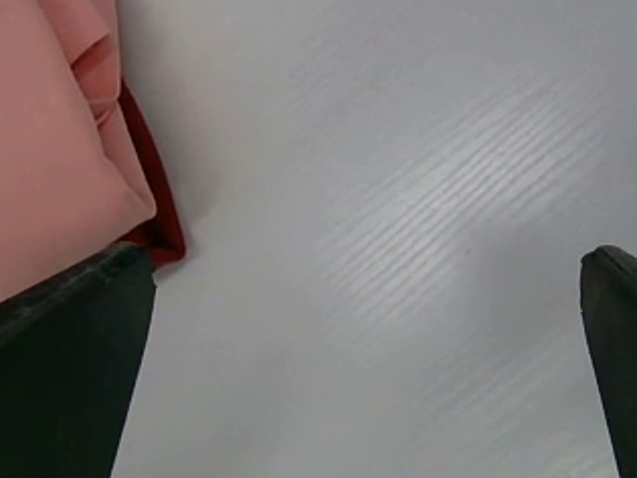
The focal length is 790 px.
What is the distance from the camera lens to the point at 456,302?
30.5cm

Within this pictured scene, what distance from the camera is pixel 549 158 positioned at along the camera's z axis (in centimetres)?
28.9

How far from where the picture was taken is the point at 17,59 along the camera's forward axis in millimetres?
294

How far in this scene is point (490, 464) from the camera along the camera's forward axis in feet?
0.997

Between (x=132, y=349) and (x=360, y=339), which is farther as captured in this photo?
(x=360, y=339)

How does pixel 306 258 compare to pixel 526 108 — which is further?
pixel 306 258

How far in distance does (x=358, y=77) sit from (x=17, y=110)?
12.8cm

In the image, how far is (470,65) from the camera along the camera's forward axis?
0.976 feet

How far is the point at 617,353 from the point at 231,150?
9.24 inches

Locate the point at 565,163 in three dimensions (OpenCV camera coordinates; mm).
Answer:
(92, -28, 287)

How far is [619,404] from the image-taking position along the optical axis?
121 mm

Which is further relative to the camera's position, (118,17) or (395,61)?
(118,17)

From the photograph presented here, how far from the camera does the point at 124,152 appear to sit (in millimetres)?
314

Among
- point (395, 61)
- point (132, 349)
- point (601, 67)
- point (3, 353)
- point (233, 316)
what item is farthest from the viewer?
point (233, 316)

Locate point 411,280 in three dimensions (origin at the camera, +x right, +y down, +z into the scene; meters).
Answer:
(0.037, 0.016, 0.310)

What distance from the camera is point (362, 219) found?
1.036 ft

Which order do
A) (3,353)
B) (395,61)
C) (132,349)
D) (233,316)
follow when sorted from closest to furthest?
(3,353)
(132,349)
(395,61)
(233,316)

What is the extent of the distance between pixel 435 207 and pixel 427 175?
13 mm

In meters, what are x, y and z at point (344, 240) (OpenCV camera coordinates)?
(0.011, 0.000, 0.319)

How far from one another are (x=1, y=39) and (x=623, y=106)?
23.0 centimetres

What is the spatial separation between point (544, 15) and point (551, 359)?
5.09 inches

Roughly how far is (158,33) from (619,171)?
0.200 metres

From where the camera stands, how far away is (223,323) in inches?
13.35
